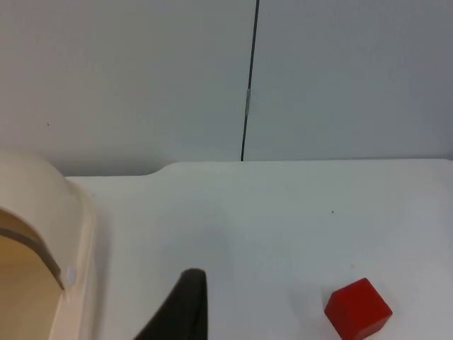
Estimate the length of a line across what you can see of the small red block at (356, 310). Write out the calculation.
Physical size ≈ 6.6 cm
Opposite edges: (333, 326), (379, 295)
Apparent size = √((379 − 333)² + (326 − 295)²) = 55 px
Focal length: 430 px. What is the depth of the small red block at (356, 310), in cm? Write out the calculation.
Depth = focal length × physical size / apparent size = 430 × 6.6 / 55 = 51.6 cm
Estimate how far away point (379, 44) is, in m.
0.555
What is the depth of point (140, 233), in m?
0.601
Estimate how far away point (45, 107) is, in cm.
60.3
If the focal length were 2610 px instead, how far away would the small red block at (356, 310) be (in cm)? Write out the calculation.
Depth = focal length × physical size / apparent size = 2610 × 6.6 / 55 = 313.2 cm
